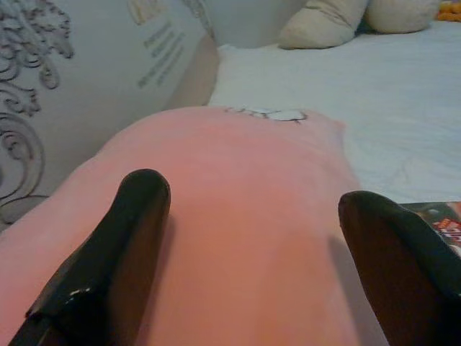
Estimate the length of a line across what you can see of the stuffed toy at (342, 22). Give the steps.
True size ~ 43.1 cm
Edges: (286, 24), (431, 21)
Apparent size = sqrt((431 - 286)**2 + (24 - 21)**2) = 145 px
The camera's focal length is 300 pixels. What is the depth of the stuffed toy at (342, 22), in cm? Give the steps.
Distance = focal length * true size / apparent size = 300 * 43.1 / 145 = 89.2 cm
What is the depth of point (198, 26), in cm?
81.8
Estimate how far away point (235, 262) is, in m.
0.106
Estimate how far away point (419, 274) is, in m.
0.064
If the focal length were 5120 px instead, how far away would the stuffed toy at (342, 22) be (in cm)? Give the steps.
Distance = focal length * true size / apparent size = 5120 * 43.1 / 145 = 1521.9 cm
